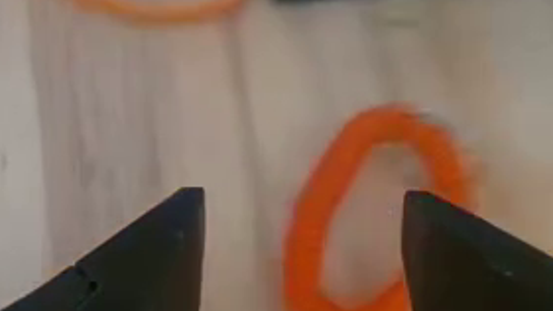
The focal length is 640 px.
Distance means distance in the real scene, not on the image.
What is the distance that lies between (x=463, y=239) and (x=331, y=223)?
0.242 ft

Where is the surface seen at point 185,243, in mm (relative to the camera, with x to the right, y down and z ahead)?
(-12, 11, 85)

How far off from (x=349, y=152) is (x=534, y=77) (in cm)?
6.1

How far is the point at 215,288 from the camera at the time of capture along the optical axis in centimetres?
15.2

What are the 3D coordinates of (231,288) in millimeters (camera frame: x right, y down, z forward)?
(-11, 31, 152)

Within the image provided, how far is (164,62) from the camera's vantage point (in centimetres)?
16.0

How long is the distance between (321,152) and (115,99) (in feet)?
0.17

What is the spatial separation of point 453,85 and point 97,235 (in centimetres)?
9.9

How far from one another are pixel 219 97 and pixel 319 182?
33 millimetres

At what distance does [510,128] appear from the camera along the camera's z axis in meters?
0.17

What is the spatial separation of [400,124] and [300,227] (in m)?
0.04

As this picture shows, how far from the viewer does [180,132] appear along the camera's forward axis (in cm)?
15.7

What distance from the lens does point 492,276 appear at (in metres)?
0.08

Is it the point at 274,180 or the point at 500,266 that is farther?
the point at 274,180

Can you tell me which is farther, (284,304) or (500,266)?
(284,304)

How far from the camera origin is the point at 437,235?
0.09 meters

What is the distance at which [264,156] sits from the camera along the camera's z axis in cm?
15.9

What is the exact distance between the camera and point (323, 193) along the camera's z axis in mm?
154

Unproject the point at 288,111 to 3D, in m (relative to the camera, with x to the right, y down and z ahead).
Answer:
(0.003, -0.012, 0.163)

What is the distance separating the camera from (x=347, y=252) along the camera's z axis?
0.16m
